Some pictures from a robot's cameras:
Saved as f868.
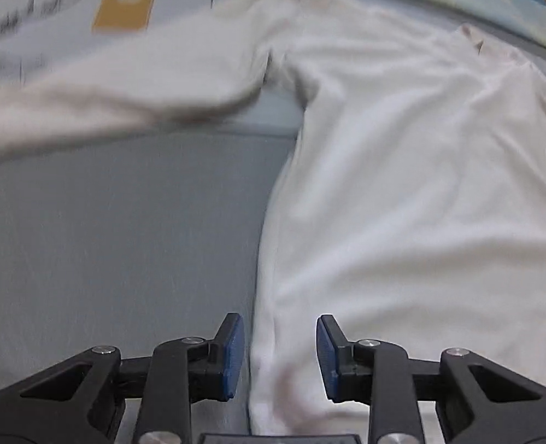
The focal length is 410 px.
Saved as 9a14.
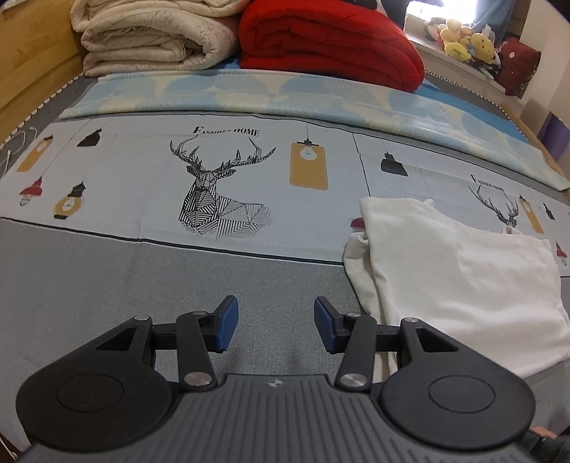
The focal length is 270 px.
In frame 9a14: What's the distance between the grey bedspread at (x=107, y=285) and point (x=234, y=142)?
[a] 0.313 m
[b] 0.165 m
a
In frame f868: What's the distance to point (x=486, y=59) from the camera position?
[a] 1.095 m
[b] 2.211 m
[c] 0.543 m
c
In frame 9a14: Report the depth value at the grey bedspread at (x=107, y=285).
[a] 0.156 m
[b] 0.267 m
b
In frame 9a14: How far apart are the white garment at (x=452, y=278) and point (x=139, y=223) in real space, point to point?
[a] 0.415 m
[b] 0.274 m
a
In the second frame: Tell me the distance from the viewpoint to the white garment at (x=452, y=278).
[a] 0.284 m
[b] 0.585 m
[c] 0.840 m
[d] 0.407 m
a
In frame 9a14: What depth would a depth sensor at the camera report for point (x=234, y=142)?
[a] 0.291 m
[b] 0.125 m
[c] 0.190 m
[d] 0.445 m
d
